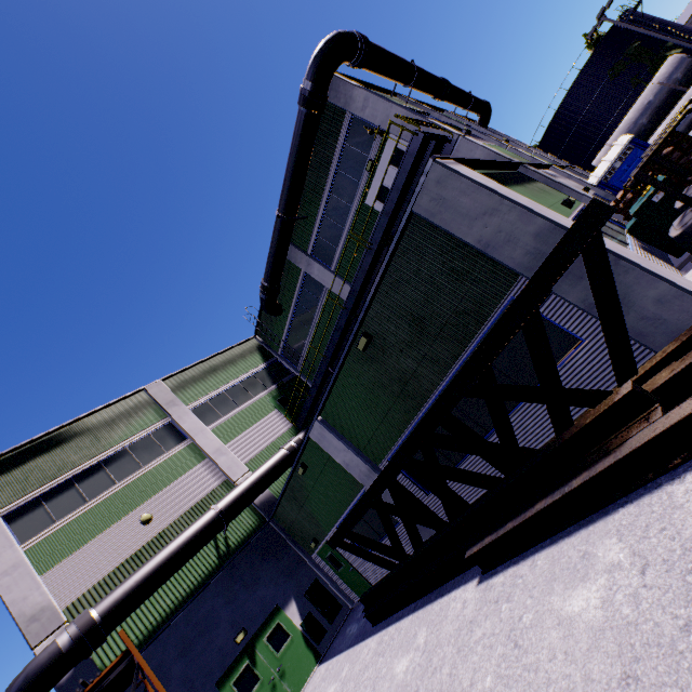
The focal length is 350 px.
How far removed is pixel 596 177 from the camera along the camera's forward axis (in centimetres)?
1190

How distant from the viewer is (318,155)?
1675 cm

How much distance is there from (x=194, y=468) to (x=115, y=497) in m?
3.27

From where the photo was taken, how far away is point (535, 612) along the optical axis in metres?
4.31

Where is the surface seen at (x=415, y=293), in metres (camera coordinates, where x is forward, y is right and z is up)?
(7.73, 1.56, 1.17)

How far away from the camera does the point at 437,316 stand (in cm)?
764

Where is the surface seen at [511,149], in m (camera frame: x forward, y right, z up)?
(18.70, 8.97, 10.61)

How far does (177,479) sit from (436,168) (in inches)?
663

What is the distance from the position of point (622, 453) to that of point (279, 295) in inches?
785

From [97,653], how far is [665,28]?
68.1 metres

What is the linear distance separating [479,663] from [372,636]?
20.9 ft

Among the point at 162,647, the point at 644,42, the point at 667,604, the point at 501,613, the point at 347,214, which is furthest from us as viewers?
the point at 644,42

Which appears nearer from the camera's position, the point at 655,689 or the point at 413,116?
the point at 655,689

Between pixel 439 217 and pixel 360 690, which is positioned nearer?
pixel 439 217

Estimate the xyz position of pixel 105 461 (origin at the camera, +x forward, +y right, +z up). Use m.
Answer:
(16.00, -11.12, -5.32)

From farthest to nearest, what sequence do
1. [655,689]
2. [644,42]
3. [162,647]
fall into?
1. [644,42]
2. [162,647]
3. [655,689]

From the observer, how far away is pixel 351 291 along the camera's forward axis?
574 inches

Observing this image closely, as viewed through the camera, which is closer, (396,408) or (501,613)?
(501,613)

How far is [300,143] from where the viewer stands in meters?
15.3

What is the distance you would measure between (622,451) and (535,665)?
2.58 m

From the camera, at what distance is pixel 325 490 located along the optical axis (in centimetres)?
1284

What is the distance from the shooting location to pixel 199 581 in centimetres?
1381

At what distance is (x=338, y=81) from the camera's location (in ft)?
48.1
